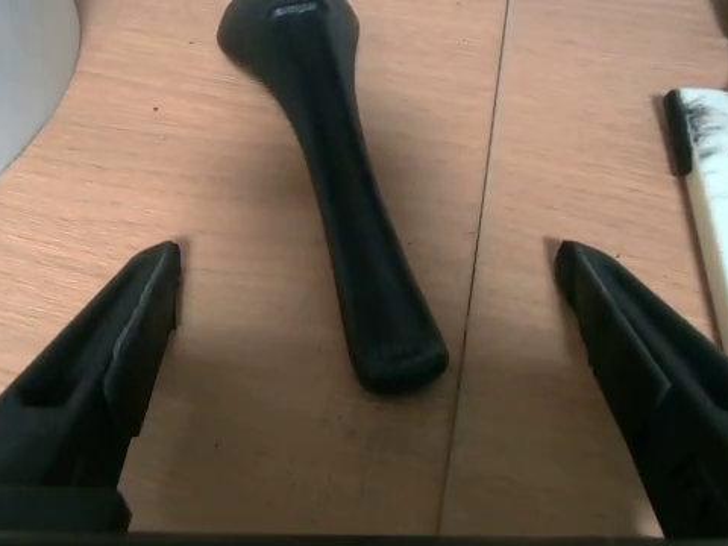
Prompt: the black utensil located at [332, 197] vs point [384, 53], which is further away
Response: Point [384, 53] is further.

Prompt: For the log: distance between point [334, 301] and the black utensil located at [332, 197]? (Unit: cm)
Response: About 2.8 centimetres apart.

Prompt: What's the as-the-crow-flies distance from point [554, 269] to point [384, 53]? (Unit: cm)
Response: Straight line: 9.2 centimetres.

Prompt: Now find how far point [408, 513] is from point [240, 349]. (Unit: cm)
Response: About 5.7 centimetres.

Prompt: What is the depth separation between point [334, 301] and point [439, 23], the farther of the two? (Unit: cm)
Response: Something like 4.2 centimetres.

Prompt: How far is point [554, 269] from where the picture was taken? (Unit: cm)
Response: Somewhere near 14.1 centimetres.

